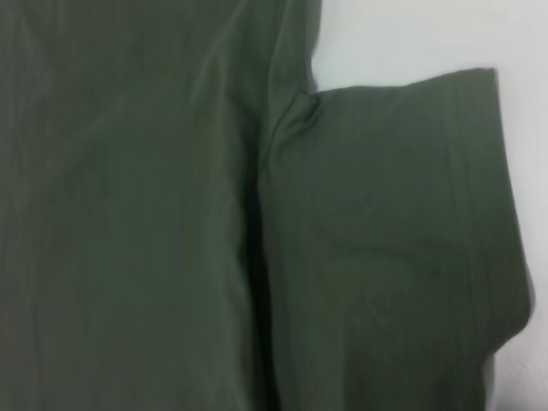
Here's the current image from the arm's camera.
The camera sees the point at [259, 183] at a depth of 0.250 m.
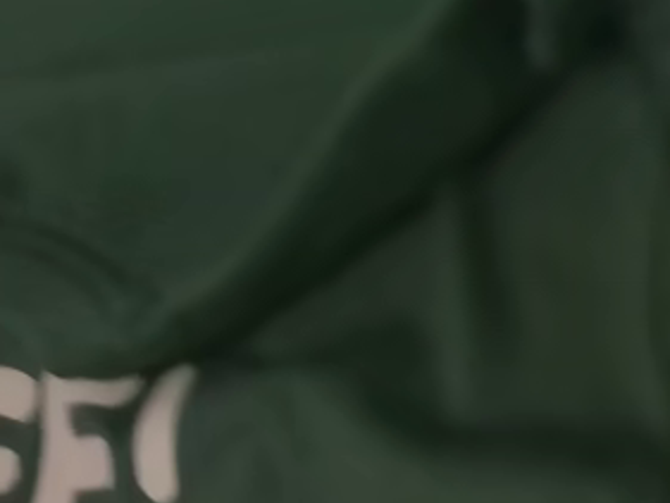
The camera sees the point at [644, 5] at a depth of 0.303 m.
